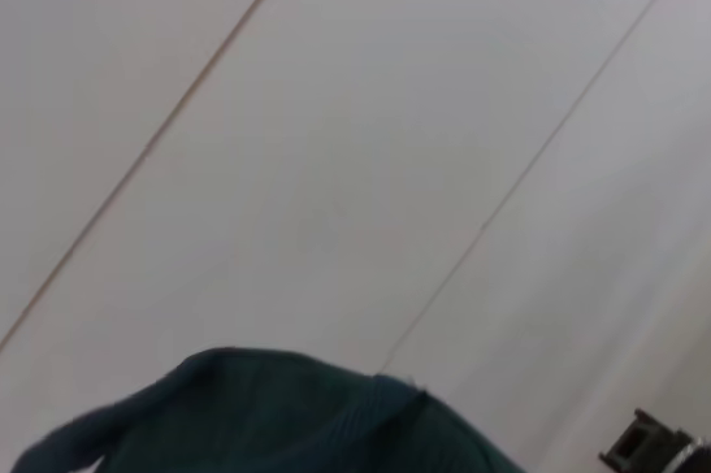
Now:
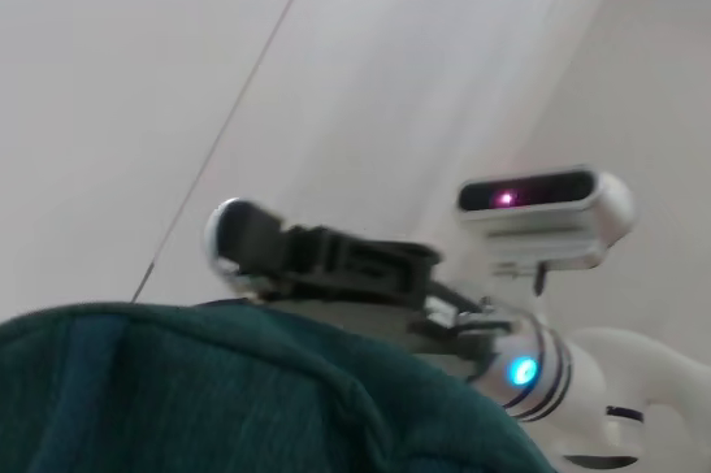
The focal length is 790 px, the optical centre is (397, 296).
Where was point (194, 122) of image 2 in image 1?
[416, 285]
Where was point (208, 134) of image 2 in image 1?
[425, 295]
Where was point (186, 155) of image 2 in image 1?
[404, 311]
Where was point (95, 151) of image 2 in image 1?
[337, 305]
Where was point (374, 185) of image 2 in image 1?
[560, 346]
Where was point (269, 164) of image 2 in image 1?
[470, 322]
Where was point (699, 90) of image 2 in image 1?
out of view
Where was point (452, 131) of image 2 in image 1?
[642, 301]
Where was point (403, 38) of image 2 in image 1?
[606, 219]
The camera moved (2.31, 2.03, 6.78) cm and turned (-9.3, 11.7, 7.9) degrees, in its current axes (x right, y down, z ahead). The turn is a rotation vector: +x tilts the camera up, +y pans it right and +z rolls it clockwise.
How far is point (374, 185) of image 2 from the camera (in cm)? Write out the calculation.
Same point in image 1: (560, 346)
Lens distortion: small
With the camera's turn undone = (560, 346) rotated by (9.3, -11.7, -7.9) degrees = (393, 206)
Disparity in y = 206 - 185 = 21 px
Pixels from centre = 206 - 296 = -90 px
Depth = (focal length * move down - pixels from centre * move ahead) / disparity = (790 * 2.03 - (-90) * 6.78) / 21 = (1603.7 - (-610.2)) / 21 = 2213.9 / 21 = 105.4 cm
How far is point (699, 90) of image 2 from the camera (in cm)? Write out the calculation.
Same point in image 1: out of view, so can't triangulate
Depth by eye ≈ 176.9 cm
